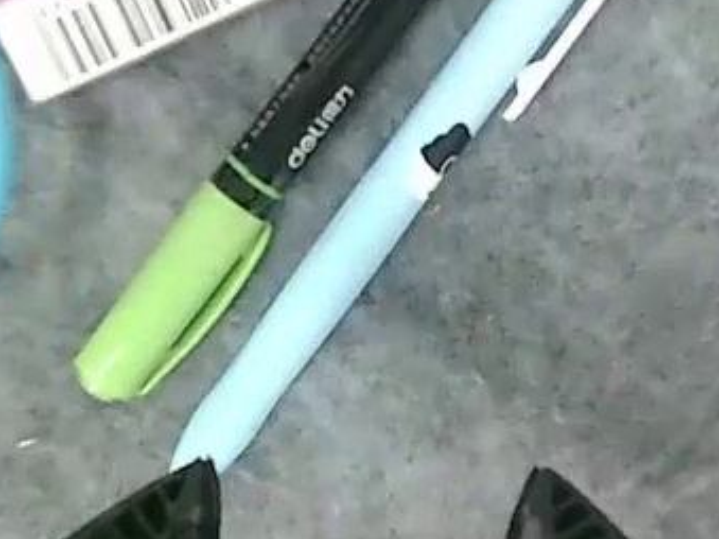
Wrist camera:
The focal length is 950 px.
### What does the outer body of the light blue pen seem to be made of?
Smooth plastic

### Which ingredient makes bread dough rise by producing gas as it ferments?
Yeast

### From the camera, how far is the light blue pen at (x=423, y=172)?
15.8cm

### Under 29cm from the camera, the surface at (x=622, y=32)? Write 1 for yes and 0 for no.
1

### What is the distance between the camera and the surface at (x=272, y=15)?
16.0cm

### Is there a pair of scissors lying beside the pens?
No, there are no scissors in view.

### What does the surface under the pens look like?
It is grey and mottled, with lighter and darker patches.

